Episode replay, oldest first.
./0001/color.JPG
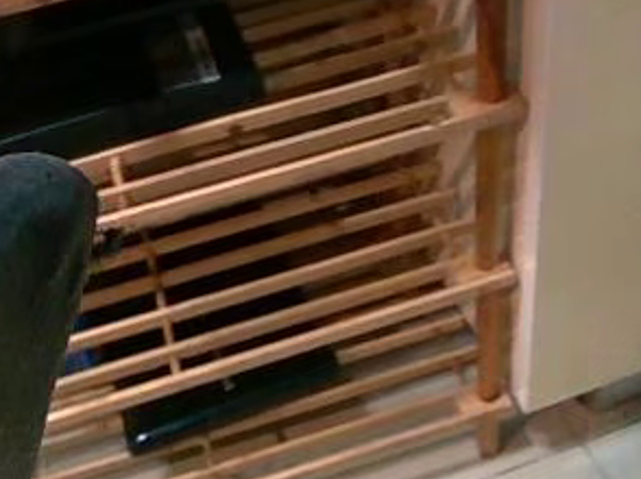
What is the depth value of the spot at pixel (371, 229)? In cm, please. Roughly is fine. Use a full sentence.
The spot at pixel (371, 229) has a depth from the camera of 84 cm.

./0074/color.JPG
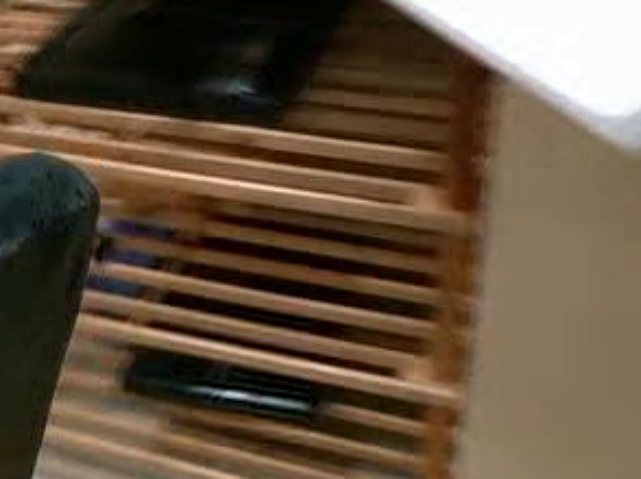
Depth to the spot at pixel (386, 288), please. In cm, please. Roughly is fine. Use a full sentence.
From the viewpoint of this photo, the spot at pixel (386, 288) is 83 cm away.

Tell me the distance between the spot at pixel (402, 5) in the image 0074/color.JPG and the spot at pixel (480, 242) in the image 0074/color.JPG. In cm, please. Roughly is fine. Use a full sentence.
The spot at pixel (402, 5) in the image 0074/color.JPG and the spot at pixel (480, 242) in the image 0074/color.JPG sit about 30 cm from each other.

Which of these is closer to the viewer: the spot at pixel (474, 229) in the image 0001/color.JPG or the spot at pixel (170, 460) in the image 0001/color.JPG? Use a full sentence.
Of the spot at pixel (474, 229) in the image 0001/color.JPG and the spot at pixel (170, 460) in the image 0001/color.JPG, the one in front from the camera's view is the spot at pixel (474, 229) in the image 0001/color.JPG.

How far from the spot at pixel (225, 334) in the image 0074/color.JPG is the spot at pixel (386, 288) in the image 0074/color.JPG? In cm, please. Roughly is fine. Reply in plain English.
Straight-line distance, the spot at pixel (386, 288) in the image 0074/color.JPG to the spot at pixel (225, 334) in the image 0074/color.JPG: 16 cm.

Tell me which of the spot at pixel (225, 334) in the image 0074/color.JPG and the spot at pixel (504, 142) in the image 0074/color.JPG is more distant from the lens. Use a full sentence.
Of the two, the spot at pixel (225, 334) in the image 0074/color.JPG and the spot at pixel (504, 142) in the image 0074/color.JPG, the farther is the spot at pixel (225, 334) in the image 0074/color.JPG.

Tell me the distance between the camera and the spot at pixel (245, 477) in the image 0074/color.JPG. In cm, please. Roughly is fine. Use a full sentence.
From the look of it, the spot at pixel (245, 477) in the image 0074/color.JPG is 95 cm from the camera.

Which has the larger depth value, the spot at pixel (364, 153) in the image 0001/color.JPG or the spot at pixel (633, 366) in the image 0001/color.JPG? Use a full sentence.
For the spot at pixel (364, 153) in the image 0001/color.JPG versus the spot at pixel (633, 366) in the image 0001/color.JPG, the deeper object is the spot at pixel (633, 366) in the image 0001/color.JPG.

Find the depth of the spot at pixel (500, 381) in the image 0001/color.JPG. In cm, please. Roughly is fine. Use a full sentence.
From the lens, the spot at pixel (500, 381) in the image 0001/color.JPG is about 86 cm away.

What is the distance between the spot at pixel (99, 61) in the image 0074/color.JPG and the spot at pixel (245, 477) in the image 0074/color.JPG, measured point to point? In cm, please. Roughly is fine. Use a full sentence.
Taking depth into account, the spot at pixel (99, 61) in the image 0074/color.JPG and the spot at pixel (245, 477) in the image 0074/color.JPG are 46 cm apart.

